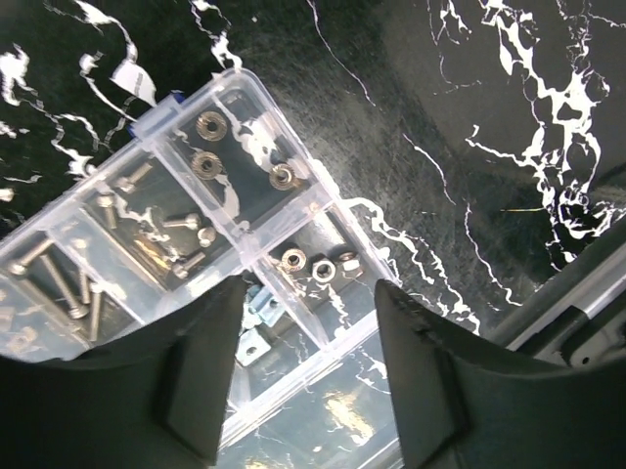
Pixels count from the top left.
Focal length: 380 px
- Compared with the spot now at the image centre, does the screws near (193, 262) slip out of the picture earlier or later when the camera turns left?
A) earlier B) later
- B
- The screws near (193, 262) would fall on which page of a book spread, right or left, if the image is printed mirrored?
A) left B) right
- B
